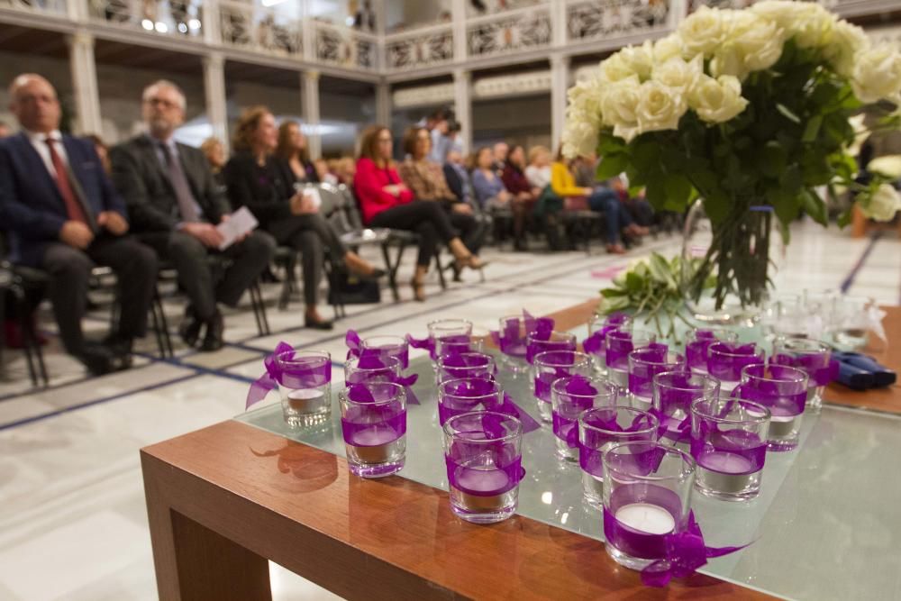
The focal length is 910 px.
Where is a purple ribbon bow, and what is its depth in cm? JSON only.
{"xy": [683, 556], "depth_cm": 49.7}
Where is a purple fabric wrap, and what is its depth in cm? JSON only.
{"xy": [659, 546], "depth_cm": 50.4}
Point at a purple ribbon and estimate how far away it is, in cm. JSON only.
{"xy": [286, 376], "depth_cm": 75.0}
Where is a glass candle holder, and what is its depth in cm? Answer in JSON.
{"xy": [645, 501], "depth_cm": 52.2}
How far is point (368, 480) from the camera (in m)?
0.632
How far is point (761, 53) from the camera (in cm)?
80.3
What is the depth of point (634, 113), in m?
0.819
